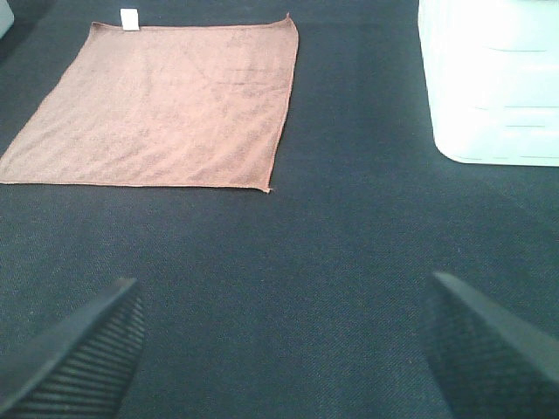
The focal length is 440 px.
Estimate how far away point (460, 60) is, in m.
0.412
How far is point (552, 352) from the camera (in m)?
0.078
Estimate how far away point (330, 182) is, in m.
0.470
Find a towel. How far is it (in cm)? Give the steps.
Position in the image: (155, 105)
Edge pixels: (47, 96), (288, 104)
Span in the image = √((288 − 47)² + (104 − 96)²) = 241 px
Physical span ≈ 32.5 cm
Depth = focal length × physical span / span in the image = 440 × 32.5 / 241 = 59.3 cm
